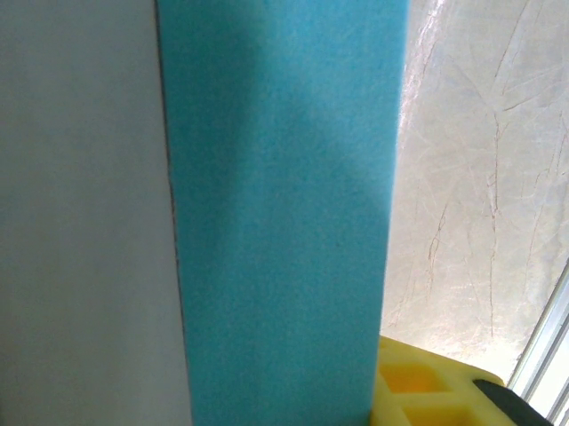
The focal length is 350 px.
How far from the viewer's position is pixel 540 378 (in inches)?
9.35

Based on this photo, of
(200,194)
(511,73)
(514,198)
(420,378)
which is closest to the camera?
(200,194)

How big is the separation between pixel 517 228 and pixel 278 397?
204 mm

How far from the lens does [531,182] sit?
0.19 m

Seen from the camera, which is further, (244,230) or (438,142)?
(438,142)

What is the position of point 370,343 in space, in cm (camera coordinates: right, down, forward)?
(1.4, 2.1, 5.5)

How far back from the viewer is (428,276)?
0.20 metres

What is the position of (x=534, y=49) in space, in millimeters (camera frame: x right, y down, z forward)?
(128, -83, 173)

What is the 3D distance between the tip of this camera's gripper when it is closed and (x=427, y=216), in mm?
132

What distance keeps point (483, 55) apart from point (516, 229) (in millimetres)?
100

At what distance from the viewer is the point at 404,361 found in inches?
2.80

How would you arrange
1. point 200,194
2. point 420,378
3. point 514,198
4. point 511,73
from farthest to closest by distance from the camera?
point 514,198 → point 511,73 → point 420,378 → point 200,194

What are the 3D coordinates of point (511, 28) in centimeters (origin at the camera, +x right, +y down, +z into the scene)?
(11.4, -9.1, 16.9)

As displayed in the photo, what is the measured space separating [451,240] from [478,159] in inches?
1.86

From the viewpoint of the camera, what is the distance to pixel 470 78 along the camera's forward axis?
0.17m

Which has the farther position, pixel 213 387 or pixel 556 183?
pixel 556 183

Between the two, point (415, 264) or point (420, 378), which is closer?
point (420, 378)

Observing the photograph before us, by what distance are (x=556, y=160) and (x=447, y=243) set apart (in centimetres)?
7.5

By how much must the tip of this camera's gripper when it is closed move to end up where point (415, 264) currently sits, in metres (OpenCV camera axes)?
(0.077, -0.007, 0.107)

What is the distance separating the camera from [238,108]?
44mm

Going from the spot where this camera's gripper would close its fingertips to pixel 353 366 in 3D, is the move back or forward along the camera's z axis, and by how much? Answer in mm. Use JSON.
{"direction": "back", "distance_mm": 38}

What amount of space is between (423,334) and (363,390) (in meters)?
0.18

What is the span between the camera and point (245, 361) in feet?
0.17

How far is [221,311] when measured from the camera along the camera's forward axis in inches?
1.95

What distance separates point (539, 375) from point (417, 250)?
0.14m

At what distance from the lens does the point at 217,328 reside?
0.164 feet
